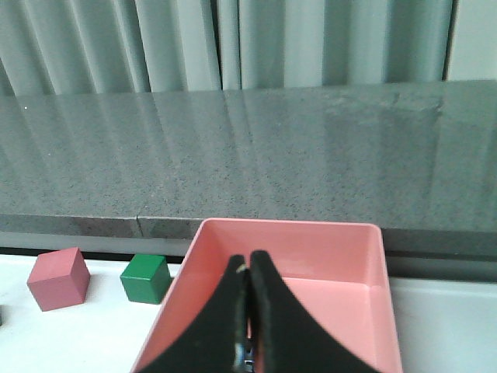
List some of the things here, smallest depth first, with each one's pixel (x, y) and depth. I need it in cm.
- green cube: [147, 278]; 52.5 cm
- pink plastic bin: [337, 271]; 53.3 cm
- red cube: [57, 279]; 53.6 cm

